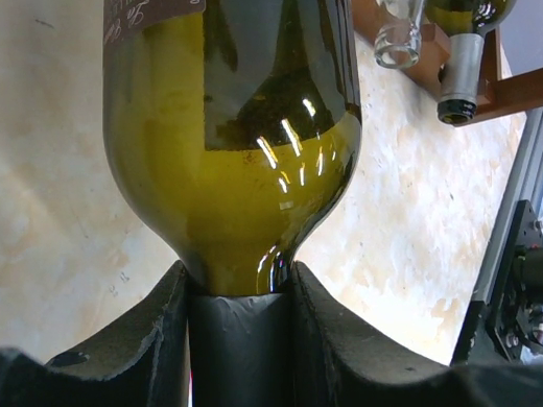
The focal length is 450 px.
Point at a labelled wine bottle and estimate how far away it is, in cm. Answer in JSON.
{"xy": [233, 108], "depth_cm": 10.2}
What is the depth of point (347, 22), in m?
0.120
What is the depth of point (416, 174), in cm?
37.1
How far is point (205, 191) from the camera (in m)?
0.104
